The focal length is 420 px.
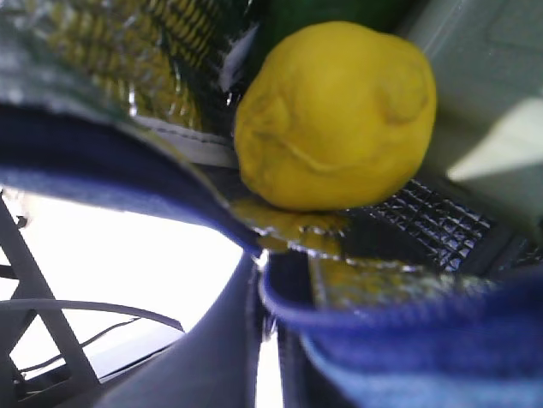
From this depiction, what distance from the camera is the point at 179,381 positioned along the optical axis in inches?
2.47

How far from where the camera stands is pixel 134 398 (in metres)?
0.06

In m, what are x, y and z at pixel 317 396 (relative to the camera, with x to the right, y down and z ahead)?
(0.006, 0.026, 0.059)

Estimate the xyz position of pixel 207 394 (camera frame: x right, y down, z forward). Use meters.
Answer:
(-0.009, 0.026, 0.059)

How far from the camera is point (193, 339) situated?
76mm

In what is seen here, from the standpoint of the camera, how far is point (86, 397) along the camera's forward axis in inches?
17.37

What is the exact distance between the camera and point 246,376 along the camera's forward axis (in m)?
0.06

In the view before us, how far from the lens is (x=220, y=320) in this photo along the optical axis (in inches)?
3.24

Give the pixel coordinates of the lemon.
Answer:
[336,114]

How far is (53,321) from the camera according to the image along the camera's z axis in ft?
1.33

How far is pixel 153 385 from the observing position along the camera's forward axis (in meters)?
0.06
